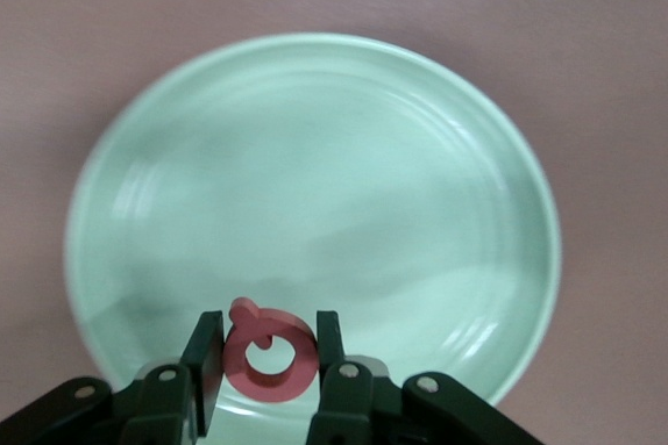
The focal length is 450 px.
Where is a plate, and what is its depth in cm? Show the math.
Pixel: (304, 174)
Edges: (72, 204), (557, 224)
Apparent size = √((557 - 72)² + (224 - 204)²) = 485 px
Physical size ≈ 18.9 cm
Distance = focal length · physical size / apparent size = 450 · 18.9 / 485 = 17.5 cm
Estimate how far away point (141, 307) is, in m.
0.205
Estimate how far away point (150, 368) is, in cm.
12.4
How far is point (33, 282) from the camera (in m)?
0.213
